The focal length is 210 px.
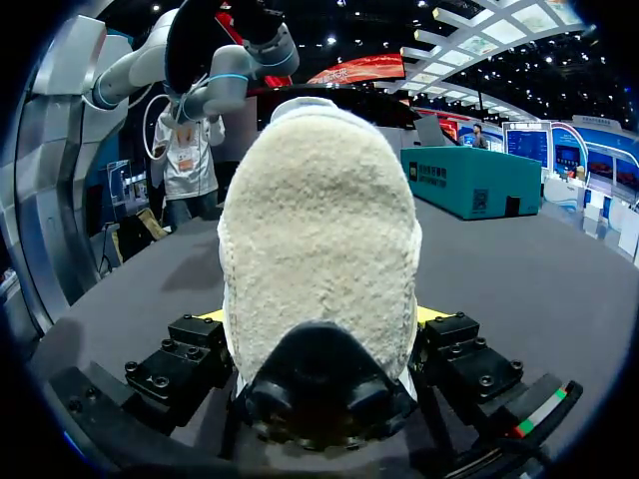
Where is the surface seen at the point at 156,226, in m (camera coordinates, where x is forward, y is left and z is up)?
(1.444, 1.491, 0.034)

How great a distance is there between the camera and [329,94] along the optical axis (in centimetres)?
219.1

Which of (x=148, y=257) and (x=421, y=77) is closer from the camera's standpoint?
(x=148, y=257)

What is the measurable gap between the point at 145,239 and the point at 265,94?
84.71 inches

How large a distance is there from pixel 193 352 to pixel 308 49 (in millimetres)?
4988

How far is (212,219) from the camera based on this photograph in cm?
46.0

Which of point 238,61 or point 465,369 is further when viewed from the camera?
point 238,61

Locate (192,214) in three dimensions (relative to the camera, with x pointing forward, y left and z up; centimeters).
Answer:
(110.3, 80.1, 9.6)

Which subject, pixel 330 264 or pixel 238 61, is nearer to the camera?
pixel 330 264

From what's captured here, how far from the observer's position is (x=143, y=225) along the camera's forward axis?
4.474 ft

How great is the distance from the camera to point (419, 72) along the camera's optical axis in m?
3.831

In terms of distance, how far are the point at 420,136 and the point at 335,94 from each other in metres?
1.876

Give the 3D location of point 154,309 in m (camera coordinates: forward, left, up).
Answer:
(0.148, 0.168, -0.079)

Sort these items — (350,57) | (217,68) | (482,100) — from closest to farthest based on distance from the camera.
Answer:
(217,68) → (350,57) → (482,100)

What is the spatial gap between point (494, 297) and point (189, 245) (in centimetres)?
41.9

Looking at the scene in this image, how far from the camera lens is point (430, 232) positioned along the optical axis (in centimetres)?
30.2

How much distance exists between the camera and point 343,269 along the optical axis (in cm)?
5.5

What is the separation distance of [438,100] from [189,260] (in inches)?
240.96

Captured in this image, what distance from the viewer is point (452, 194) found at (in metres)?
0.376

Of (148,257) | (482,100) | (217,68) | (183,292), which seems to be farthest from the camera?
(482,100)

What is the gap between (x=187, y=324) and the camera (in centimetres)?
6.6

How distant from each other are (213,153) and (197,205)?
1.583 metres

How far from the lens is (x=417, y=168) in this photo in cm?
53.2
